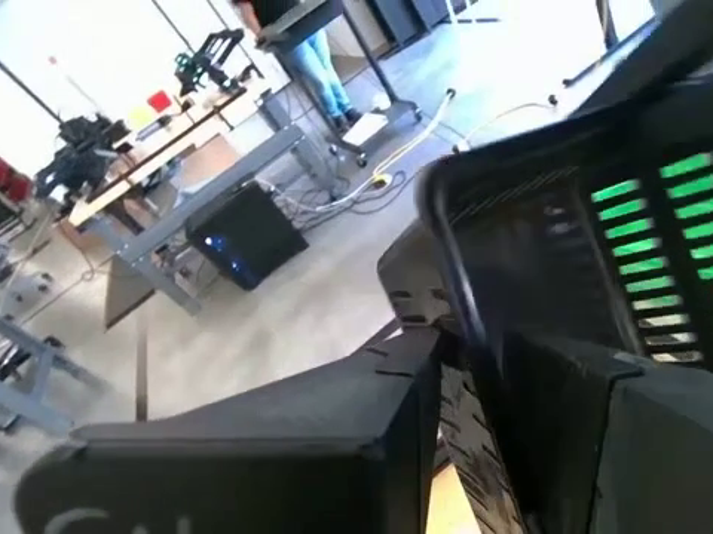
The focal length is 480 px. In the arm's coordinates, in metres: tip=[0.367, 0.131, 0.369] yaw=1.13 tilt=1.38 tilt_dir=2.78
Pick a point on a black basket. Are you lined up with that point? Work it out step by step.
Black basket: pixel (588, 257)
Spot straight below the gripper: (473, 353)
Gap right in the picture ≈ 0.039 m
Gap up in the picture ≈ 0.072 m
Picture right, in the arm's axes = (cos(yaw), sin(yaw)) = (cos(1.13), sin(1.13)) = (0.427, 0.904)
Picture up, in the arm's axes = (-sin(yaw), cos(yaw)) = (-0.904, 0.427)
Move = gap right × picture right + gap up × picture up = 0.039 × (0.427, 0.904) + 0.072 × (-0.904, 0.427) = (-0.048, 0.066) m
New position = tip + move = (0.367, 0.131) + (-0.048, 0.066) = (0.319, 0.197) m
Distance to move = √((-0.048)² + 0.066²) = 0.082 m
Lined up (within 0.02 m)? 0.082 ≥ 0.02, so no
